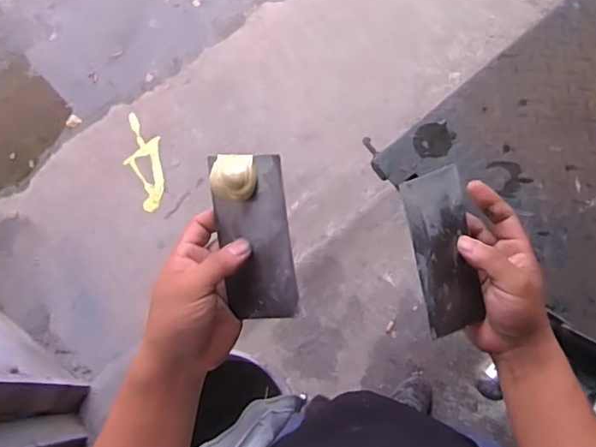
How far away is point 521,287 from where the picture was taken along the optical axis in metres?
0.416

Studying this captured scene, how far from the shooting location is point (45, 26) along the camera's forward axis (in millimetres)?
2118

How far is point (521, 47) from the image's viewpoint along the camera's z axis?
87.7 centimetres

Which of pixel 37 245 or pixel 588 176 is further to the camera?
pixel 37 245

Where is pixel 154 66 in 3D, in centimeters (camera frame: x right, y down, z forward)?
(-53.7, -59.3, 200.9)

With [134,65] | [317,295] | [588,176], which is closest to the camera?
[588,176]

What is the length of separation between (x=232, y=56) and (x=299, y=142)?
48.2cm

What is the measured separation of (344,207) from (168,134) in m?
0.693

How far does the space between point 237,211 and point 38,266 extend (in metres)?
1.535

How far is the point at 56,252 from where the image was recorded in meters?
1.744

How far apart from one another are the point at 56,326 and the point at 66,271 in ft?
0.555

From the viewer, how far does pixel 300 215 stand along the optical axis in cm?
158.3

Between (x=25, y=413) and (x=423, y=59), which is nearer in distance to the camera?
(x=25, y=413)

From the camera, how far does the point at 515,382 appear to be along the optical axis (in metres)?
0.451

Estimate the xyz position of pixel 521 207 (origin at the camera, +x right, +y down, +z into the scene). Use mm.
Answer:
(357, -25, 809)

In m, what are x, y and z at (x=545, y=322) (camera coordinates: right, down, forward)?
(0.209, 0.084, 0.429)

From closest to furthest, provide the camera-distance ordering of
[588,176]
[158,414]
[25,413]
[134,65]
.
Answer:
[158,414] < [588,176] < [25,413] < [134,65]

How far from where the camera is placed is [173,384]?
1.364ft

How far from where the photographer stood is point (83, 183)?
181.1 cm

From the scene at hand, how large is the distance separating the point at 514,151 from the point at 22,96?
1862 millimetres

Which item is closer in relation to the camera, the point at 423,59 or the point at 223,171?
the point at 223,171

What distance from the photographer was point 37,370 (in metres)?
1.270

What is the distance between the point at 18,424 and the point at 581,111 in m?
1.298
